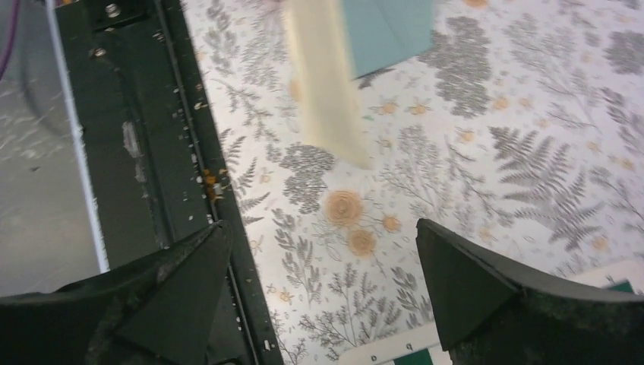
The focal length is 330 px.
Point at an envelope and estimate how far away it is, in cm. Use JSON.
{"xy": [389, 24], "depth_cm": 38.5}
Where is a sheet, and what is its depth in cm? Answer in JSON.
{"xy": [502, 115], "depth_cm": 37.5}
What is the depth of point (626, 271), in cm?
34.2
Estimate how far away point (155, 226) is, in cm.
35.8
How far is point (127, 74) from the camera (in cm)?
39.0
